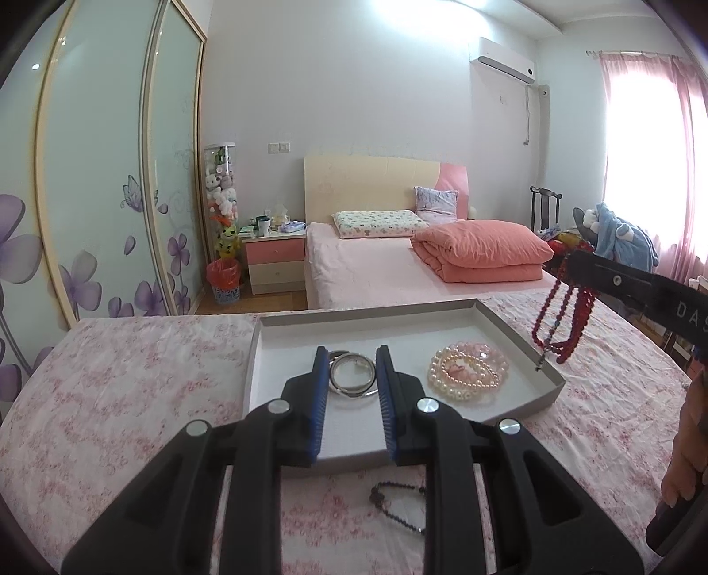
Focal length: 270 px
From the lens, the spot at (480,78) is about 189 centimeters away.
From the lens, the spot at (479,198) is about 244 centimeters away.
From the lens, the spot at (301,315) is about 35 centimeters away.
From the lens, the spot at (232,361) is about 31 centimeters away.
